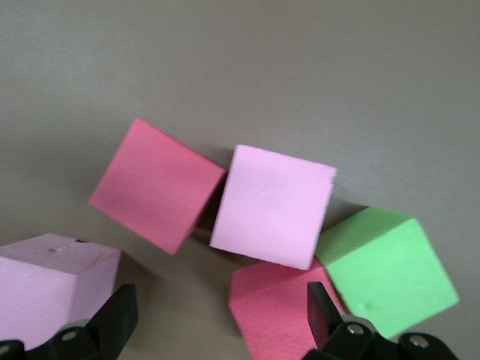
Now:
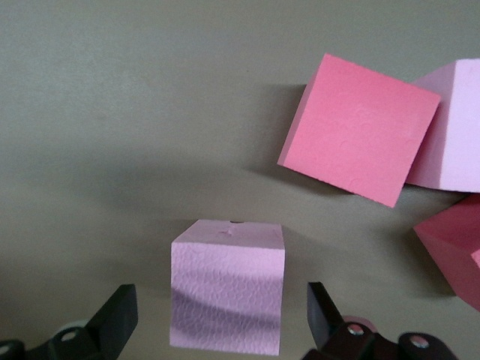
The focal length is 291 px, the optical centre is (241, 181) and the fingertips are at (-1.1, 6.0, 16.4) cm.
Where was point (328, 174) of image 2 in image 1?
[123, 217]
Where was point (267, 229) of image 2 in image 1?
[96, 253]
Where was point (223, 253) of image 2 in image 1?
[24, 270]
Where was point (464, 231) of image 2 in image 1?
[247, 283]
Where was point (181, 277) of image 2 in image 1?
out of view
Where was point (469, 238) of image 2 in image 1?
[245, 288]
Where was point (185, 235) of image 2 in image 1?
[7, 247]
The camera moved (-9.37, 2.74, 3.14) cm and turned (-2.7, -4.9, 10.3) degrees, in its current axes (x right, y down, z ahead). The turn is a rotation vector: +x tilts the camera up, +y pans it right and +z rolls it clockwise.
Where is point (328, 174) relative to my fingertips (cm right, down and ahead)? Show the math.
In image 1: (123, 217)
Lens distortion: small
With the camera's turn undone = (123, 217) rotated by (2.7, 4.9, -10.3) degrees = (158, 220)
Disparity in x = 158 - 328 = -170 px
Pixels from centre = 158 - 241 = -83 px
Depth = (focal length * move right - pixels from centre * move ahead) / disparity = (291 * (-9.37) - (-83) * 3.14) / (-170) = (-2726.67 - (-260.62)) / (-170) = -2466.05 / (-170) = 14.5 cm
Right of the camera = (x - centre x) * depth / focal length = (328 - 241) * 14.5 / 291 = 4.3 cm
Down from the camera = (y - centre y) * depth / focal length = (174 - 181) * 14.5 / 291 = -0.3 cm
From the fingertips = (right, down, depth) - fingertips = (4.3, -0.3, 14.5) - (-1.1, 6.0, 16.4) = (5.4, -6.3, -1.9) cm
Between the fingers? no
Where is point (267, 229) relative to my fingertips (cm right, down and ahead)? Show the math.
In image 1: (96, 253)
Lens distortion: small
With the camera's turn undone = (96, 253) rotated by (2.7, 4.9, -10.3) degrees = (140, 258)
Disparity in x = 140 - 267 = -127 px
Pixels from centre = 140 - 241 = -101 px
Depth = (focal length * move right - pixels from centre * move ahead) / disparity = (291 * (-9.37) - (-101) * 3.14) / (-127) = (-2726.67 - (-317.14)) / (-127) = -2409.53 / (-127) = 19.0 cm
Right of the camera = (x - centre x) * depth / focal length = (267 - 241) * 19.0 / 291 = 1.7 cm
Down from the camera = (y - centre y) * depth / focal length = (229 - 181) * 19.0 / 291 = 3.1 cm
From the fingertips = (right, down, depth) - fingertips = (1.7, 3.1, 19.0) - (-1.1, 6.0, 16.4) = (2.8, -2.9, 2.6) cm
Between the fingers? no
